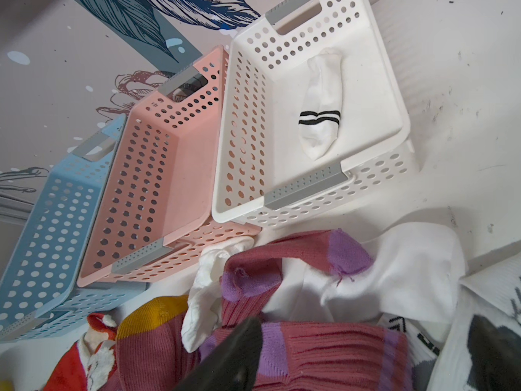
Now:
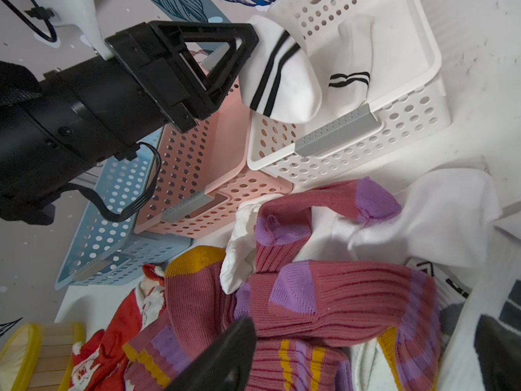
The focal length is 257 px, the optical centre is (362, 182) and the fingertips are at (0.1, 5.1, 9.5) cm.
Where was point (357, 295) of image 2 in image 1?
[331, 361]
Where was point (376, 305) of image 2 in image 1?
[350, 376]
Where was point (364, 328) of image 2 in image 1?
out of view
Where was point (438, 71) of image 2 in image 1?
[407, 136]
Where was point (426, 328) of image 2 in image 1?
out of view
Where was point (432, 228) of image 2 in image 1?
[403, 281]
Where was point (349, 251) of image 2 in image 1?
[322, 306]
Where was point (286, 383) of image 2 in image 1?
out of view
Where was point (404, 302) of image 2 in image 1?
[378, 369]
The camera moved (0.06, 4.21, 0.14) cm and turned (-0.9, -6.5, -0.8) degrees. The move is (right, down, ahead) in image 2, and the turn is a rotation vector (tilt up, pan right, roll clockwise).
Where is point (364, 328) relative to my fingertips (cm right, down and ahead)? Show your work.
In image 1: out of view, so can't triangulate
Depth by eye ≈ 18.2 cm
Right of the camera ≈ 0.1 cm
Down from the camera ≈ 9.6 cm
Offset = (right, down, depth) - fingertips = (0.1, 9.6, 18.2) - (0.1, 5.1, 9.5) = (0.0, 4.5, 8.7) cm
Between the fingers? no
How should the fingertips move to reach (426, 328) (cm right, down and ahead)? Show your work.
In image 1: out of view, so can't triangulate
Depth by eye ≈ 17.0 cm
Right of the camera ≈ 4.3 cm
Down from the camera ≈ 9.0 cm
Offset = (right, down, depth) - fingertips = (4.3, 9.0, 17.0) - (0.1, 5.1, 9.5) = (4.2, 3.9, 7.5) cm
Between the fingers? no
